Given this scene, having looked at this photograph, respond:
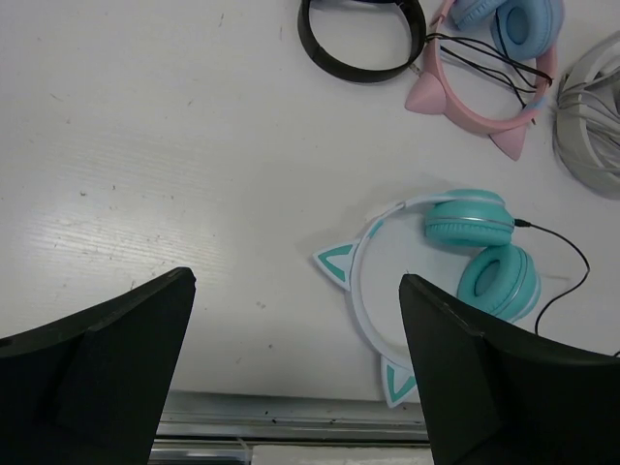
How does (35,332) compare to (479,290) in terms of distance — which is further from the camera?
(479,290)

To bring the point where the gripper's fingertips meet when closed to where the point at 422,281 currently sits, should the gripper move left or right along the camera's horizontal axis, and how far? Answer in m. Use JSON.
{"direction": "right", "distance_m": 0.045}

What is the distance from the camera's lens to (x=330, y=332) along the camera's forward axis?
1.262 feet

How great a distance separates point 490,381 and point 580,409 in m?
0.022

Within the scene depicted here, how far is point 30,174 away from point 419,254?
15.21 inches

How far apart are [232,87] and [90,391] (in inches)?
14.27

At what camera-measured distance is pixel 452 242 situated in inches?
16.21

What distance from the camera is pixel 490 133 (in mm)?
469

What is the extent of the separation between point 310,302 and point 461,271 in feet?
0.612

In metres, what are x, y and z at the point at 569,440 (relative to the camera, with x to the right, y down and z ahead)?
(0.040, 0.031, 0.058)

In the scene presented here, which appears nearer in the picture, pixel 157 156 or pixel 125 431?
pixel 125 431

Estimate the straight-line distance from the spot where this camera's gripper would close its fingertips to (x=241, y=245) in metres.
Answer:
0.230

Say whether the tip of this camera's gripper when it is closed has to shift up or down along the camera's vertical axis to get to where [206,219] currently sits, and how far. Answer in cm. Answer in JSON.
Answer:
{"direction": "up", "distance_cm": 3.3}

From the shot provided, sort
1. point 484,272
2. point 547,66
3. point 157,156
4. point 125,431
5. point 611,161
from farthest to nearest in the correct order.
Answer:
point 611,161 → point 547,66 → point 484,272 → point 157,156 → point 125,431

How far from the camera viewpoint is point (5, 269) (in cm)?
31.1

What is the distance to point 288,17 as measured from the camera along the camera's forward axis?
0.421m

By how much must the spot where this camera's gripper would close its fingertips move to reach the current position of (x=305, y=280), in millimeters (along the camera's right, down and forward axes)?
(2, 28, 235)

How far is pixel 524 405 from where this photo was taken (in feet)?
0.210

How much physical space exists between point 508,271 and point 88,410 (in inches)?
14.84

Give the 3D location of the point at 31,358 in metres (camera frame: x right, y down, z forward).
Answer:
(-0.048, 0.021, 0.065)

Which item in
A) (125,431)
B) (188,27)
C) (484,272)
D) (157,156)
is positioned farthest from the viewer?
(484,272)

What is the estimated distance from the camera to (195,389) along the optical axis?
13.41 inches

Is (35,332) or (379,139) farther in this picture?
(379,139)

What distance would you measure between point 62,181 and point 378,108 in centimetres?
33.1

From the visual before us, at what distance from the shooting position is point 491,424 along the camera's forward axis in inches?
2.96

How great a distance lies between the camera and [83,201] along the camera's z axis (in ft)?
1.100

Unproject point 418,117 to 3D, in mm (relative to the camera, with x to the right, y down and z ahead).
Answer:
(130, -142, 454)
